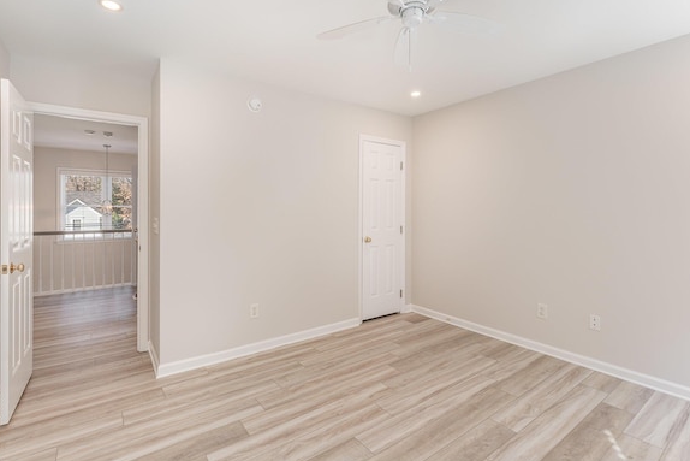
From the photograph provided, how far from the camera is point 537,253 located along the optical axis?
10.7 feet

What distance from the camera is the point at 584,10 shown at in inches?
81.2

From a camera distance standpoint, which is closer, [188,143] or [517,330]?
[188,143]

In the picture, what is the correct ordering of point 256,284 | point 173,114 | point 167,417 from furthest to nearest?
1. point 256,284
2. point 173,114
3. point 167,417

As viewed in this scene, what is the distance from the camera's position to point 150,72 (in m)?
2.95

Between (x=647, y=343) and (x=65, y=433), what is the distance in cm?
392

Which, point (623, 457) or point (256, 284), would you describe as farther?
point (256, 284)

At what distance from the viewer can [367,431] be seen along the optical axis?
2.11 metres

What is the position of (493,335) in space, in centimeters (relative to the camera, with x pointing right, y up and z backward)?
(151, -107, -362)

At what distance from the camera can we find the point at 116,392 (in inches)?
99.2

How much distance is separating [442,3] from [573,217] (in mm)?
2277

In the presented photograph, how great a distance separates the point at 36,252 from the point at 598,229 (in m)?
7.18

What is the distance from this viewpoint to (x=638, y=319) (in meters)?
2.68

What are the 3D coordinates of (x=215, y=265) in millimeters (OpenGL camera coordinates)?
(-1107, -297, -3009)

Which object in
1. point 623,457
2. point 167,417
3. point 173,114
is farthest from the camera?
point 173,114

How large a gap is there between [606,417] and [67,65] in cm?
463

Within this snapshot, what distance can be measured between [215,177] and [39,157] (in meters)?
5.16

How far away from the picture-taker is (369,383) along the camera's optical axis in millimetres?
2670

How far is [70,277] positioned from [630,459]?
6910 millimetres

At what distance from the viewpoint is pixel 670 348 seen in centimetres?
254

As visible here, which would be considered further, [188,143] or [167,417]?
[188,143]

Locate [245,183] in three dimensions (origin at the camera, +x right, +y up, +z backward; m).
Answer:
(-0.89, 0.42, -3.13)

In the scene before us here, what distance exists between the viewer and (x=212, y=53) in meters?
2.61
